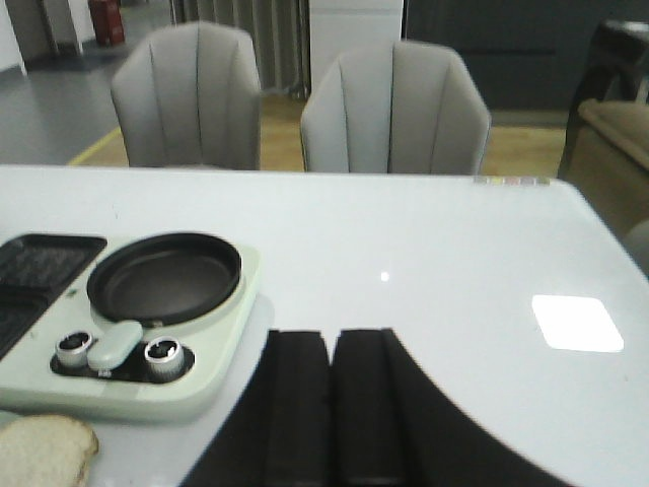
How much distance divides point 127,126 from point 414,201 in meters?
0.991

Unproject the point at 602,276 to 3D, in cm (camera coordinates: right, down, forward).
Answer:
(36.7, 5.8, 67.0)

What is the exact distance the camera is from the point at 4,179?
95.9 cm

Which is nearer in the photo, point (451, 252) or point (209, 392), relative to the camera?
point (209, 392)

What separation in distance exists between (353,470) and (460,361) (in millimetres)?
499

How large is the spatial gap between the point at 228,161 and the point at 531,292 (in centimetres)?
106.9

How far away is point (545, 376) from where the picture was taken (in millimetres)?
525

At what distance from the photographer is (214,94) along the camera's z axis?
1.455 m

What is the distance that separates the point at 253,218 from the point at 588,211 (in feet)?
1.814

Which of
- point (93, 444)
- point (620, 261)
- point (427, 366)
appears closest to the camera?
point (93, 444)

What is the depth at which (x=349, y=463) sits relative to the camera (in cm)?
7.6

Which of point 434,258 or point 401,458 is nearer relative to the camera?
point 401,458

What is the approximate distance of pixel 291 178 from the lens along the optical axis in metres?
0.949

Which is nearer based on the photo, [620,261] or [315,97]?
[620,261]

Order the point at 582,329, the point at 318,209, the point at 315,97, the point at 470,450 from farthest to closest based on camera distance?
the point at 315,97, the point at 318,209, the point at 582,329, the point at 470,450

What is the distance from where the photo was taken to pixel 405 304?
0.625m

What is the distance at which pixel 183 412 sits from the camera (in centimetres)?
44.5

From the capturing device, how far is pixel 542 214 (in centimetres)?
81.5

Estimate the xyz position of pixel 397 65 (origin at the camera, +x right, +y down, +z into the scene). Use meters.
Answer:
(0.171, -0.419, 1.245)

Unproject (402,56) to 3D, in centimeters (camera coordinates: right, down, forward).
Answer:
(18.3, -44.0, 124.3)

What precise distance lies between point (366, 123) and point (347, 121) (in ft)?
0.163

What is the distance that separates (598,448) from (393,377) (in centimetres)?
46.1

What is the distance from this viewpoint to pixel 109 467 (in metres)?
0.439
